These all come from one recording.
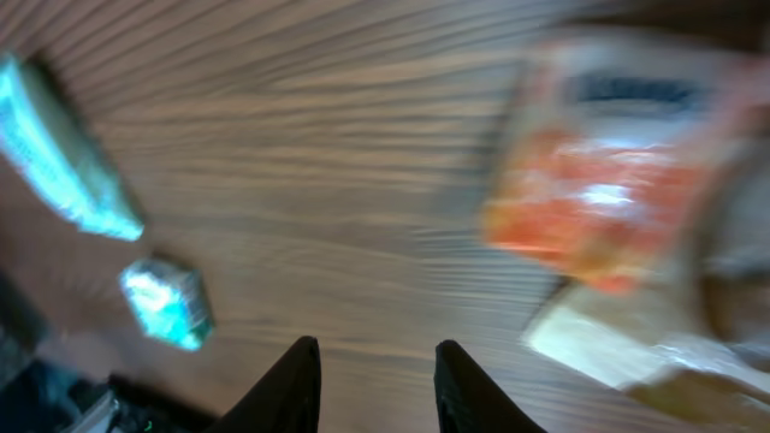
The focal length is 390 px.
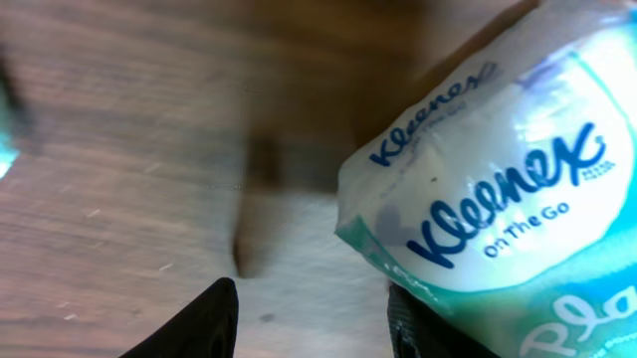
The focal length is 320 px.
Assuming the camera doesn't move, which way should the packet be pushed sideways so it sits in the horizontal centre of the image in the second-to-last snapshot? Left.
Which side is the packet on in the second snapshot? Right.
